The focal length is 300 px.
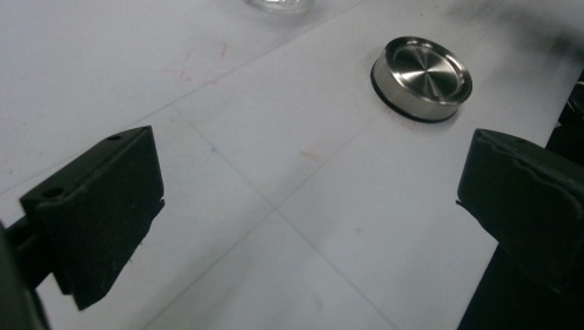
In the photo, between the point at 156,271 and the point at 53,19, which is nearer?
the point at 156,271

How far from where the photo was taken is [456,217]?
7.21 inches

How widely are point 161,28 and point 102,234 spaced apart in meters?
0.199

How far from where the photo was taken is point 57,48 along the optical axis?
0.616 ft

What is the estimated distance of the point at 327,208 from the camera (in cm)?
16.9

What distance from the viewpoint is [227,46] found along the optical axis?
220 mm

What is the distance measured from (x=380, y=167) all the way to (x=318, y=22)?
0.144m

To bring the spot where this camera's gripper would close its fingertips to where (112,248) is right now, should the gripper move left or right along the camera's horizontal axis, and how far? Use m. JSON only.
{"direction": "left", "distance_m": 0.044}

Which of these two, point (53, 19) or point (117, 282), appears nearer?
point (117, 282)

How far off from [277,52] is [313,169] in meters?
0.102

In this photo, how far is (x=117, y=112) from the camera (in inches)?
6.84

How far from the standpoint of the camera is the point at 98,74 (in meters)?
0.184

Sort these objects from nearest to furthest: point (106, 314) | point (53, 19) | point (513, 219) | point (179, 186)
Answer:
1. point (513, 219)
2. point (106, 314)
3. point (179, 186)
4. point (53, 19)

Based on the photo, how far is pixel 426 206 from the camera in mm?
183

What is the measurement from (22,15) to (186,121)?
0.134 metres

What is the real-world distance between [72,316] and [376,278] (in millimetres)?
137

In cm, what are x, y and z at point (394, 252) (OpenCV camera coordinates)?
(5.6, 4.8, 16.3)

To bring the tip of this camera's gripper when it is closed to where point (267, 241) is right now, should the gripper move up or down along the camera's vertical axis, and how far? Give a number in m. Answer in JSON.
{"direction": "down", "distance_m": 0.044}

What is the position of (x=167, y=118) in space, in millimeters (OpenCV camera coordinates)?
(-74, -28, 178)

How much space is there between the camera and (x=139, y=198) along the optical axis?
0.249ft

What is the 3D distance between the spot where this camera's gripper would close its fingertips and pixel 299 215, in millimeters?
64

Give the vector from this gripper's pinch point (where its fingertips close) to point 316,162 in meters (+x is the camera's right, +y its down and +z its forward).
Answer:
(0.010, 0.003, 0.075)

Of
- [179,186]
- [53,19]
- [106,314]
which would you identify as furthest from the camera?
[53,19]

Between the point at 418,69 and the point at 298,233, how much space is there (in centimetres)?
15.3

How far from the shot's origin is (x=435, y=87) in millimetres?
214

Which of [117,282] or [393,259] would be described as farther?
[393,259]

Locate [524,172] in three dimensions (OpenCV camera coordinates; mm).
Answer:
(51, 2, 66)
